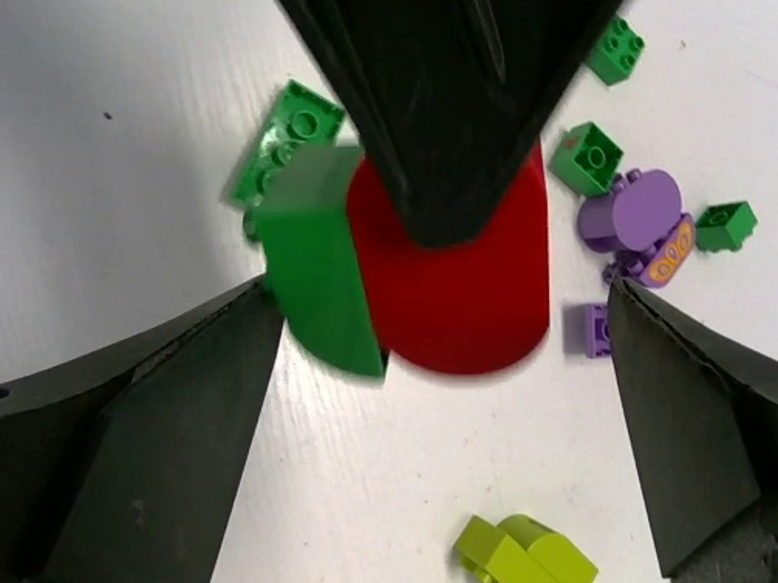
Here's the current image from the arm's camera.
> If the camera stays put, does the purple brick at column 597, row 339 need to go right or left to end up horizontally centred?
left
> Hey, the gripper's getting a bit close to the green lego at column 586, row 156 — which way should it scoot sideways to line up?
right
> To bring the green lego at column 586, row 156 over to the purple brick at column 597, row 339, does the robot need to move it down or up in the image?
down
